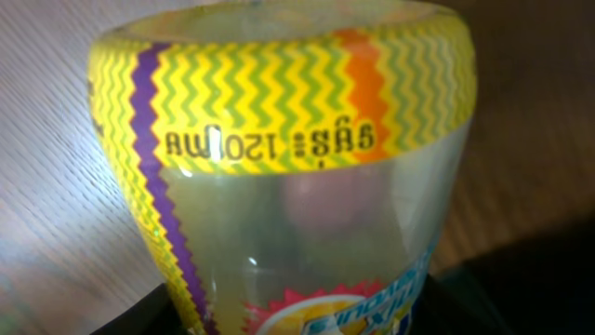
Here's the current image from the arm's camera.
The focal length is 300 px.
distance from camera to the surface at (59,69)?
Approx. 15.7 centimeters
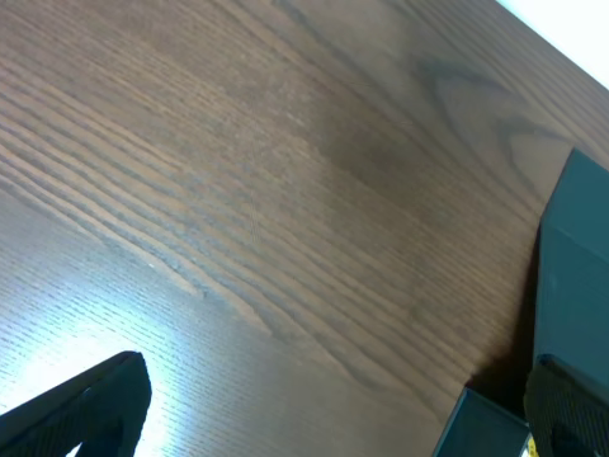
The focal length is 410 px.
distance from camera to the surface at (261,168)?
Approx. 32.4 centimeters
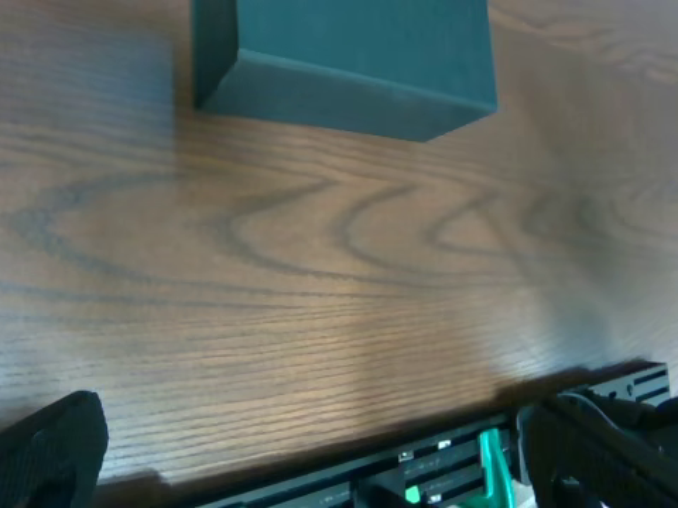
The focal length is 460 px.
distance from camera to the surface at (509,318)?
Approx. 45.3 centimeters
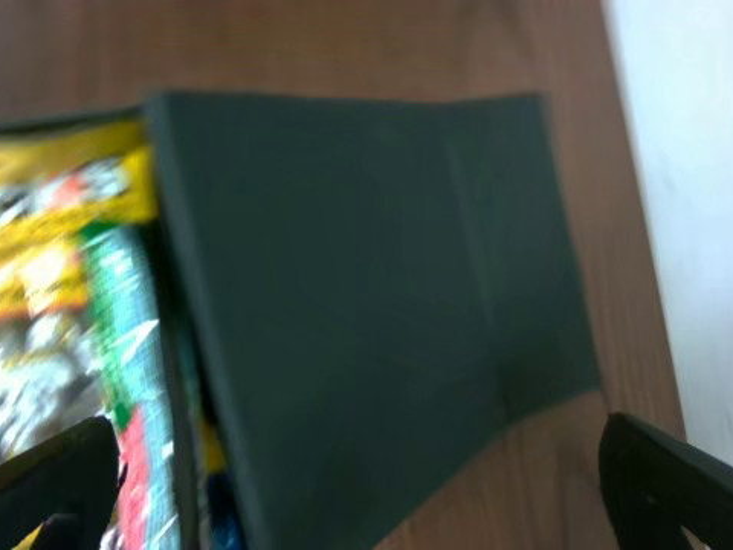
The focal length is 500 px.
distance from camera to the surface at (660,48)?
Approx. 32.9 centimeters
